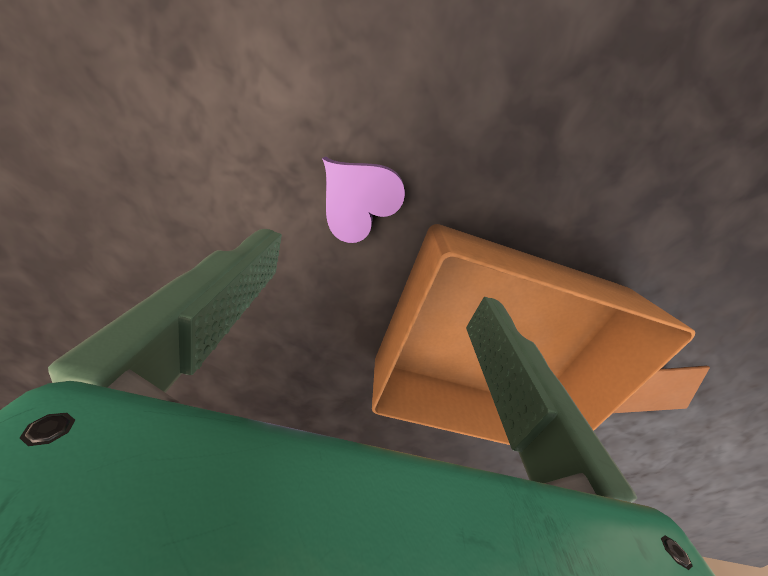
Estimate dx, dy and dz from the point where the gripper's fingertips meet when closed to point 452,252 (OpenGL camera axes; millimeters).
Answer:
(60, 29, -96)

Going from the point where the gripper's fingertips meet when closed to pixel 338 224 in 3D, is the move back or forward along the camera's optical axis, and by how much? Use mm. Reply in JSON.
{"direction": "forward", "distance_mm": 155}

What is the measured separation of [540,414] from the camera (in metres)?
0.090

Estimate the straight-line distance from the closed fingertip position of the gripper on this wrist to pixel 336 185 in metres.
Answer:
0.175

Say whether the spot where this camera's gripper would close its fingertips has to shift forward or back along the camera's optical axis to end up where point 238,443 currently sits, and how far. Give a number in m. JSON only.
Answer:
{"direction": "back", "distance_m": 0.106}

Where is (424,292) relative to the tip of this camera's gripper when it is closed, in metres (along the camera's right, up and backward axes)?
(0.039, -0.006, -0.116)

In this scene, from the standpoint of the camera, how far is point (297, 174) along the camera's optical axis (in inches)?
11.76

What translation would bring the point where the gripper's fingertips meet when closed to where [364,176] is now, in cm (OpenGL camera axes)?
(-1.8, 10.7, -13.1)

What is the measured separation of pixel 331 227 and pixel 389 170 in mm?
83

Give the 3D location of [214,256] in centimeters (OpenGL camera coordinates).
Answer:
(-5.9, 1.1, -9.9)

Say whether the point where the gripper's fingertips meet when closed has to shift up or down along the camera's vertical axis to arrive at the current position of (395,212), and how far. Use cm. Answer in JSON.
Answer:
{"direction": "up", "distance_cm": 7.6}

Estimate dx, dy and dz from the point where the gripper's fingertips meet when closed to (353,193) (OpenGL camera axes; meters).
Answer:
(-0.029, 0.093, -0.139)

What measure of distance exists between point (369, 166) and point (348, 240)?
0.257 ft

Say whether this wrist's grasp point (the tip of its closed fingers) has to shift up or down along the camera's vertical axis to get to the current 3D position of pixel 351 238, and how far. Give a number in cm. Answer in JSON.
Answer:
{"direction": "up", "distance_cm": 5.2}

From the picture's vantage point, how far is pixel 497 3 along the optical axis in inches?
9.16

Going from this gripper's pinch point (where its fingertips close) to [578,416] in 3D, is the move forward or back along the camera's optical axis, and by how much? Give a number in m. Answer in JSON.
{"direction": "back", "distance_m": 0.058}

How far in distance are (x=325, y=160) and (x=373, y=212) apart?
0.067 metres

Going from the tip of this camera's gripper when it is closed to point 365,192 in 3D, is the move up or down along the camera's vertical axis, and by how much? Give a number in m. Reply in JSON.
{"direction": "up", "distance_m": 0.094}

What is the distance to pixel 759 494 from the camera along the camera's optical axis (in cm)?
57.3

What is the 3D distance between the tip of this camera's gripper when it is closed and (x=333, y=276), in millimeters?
218
